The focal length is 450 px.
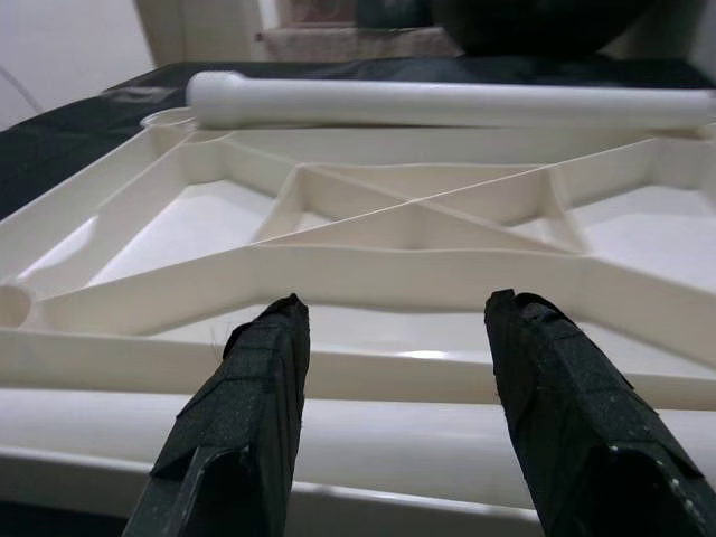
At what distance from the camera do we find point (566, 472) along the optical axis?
6.6 cm

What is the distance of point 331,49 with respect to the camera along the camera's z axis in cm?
98.7

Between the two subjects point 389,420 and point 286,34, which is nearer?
point 389,420

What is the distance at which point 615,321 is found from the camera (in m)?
0.200

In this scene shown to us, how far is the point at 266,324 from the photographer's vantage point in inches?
3.33

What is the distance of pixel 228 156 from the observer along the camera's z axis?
357 millimetres

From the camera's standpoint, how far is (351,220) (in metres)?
0.238

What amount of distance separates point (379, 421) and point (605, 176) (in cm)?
27.0

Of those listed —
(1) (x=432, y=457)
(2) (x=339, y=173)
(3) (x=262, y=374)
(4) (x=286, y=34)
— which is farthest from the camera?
(4) (x=286, y=34)

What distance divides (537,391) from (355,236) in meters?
0.173

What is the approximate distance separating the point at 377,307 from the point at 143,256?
0.502 feet

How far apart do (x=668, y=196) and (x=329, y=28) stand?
2.828 feet

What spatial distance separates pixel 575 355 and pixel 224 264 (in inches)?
7.11

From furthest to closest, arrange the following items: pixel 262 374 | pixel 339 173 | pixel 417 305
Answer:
pixel 339 173 > pixel 417 305 > pixel 262 374

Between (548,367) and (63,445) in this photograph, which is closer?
(548,367)

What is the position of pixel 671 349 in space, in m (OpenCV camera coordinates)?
(0.130, 0.038, 0.186)

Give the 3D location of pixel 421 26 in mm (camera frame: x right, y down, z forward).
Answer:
(129, -496, 954)

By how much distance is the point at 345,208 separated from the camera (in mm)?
300

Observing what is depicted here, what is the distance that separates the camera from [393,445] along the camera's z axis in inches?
4.77

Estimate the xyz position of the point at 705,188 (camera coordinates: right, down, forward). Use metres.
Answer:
(0.228, -0.046, 0.296)

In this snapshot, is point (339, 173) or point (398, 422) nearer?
point (398, 422)

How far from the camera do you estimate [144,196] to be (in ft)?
0.995
